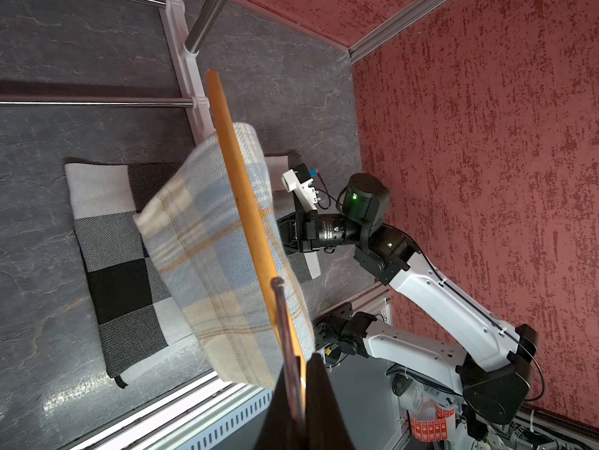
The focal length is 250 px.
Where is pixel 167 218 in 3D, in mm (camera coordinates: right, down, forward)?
(-144, -7, 278)

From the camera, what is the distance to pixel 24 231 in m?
0.342

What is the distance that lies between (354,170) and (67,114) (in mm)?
674

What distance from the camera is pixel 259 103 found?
0.584 meters

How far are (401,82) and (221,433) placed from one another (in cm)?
95.2

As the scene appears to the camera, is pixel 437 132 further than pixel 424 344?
Yes

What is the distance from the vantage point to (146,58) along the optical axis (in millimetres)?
440

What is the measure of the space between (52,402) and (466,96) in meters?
0.985

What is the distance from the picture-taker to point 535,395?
61.5cm

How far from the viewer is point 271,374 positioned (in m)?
0.250

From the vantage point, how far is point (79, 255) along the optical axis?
376 mm

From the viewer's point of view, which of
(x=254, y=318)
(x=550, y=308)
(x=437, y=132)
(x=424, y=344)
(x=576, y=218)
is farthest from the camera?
(x=437, y=132)

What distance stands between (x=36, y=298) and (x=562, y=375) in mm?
1025

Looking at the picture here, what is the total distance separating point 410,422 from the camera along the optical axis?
36.77 inches

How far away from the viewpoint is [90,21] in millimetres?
393

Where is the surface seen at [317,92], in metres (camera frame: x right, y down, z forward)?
(0.051, -0.349, 0.708)

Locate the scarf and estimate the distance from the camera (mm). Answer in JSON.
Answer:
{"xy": [203, 248], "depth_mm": 261}

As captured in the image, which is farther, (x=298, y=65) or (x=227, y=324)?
(x=298, y=65)
